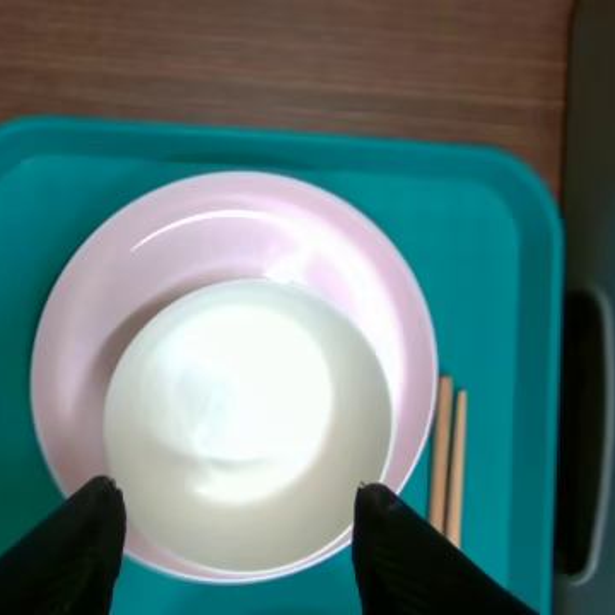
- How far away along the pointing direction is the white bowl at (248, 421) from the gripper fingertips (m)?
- roughly 0.146 m
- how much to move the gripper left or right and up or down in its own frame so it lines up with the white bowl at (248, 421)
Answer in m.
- right: 0.004 m, down: 0.094 m
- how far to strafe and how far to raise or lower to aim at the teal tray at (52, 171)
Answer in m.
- left: 0.086 m, up: 0.016 m
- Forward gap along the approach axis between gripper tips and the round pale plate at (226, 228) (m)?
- roughly 0.179 m
